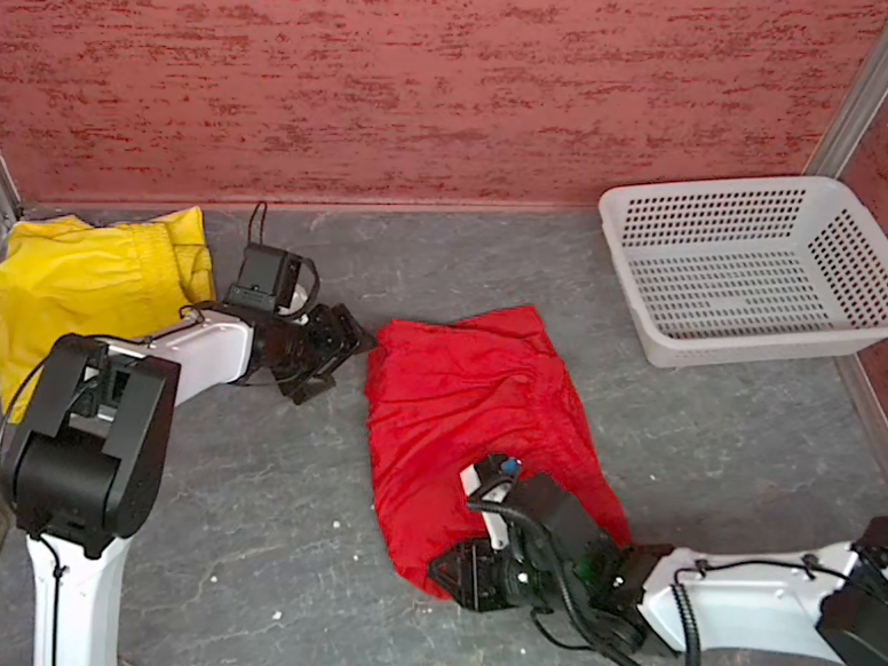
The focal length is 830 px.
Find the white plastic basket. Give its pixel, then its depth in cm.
(712, 274), 115.9 cm
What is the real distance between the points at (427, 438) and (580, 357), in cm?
27.3
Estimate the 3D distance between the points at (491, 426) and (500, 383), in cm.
5.5
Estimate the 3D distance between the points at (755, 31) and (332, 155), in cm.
57.6
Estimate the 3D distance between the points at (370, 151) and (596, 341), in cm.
41.5
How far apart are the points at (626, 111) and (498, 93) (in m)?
0.184
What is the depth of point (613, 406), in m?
1.034
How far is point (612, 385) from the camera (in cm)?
104.9
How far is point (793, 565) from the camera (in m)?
0.538
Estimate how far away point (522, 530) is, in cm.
70.6
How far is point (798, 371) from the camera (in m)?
1.076
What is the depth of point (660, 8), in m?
1.015
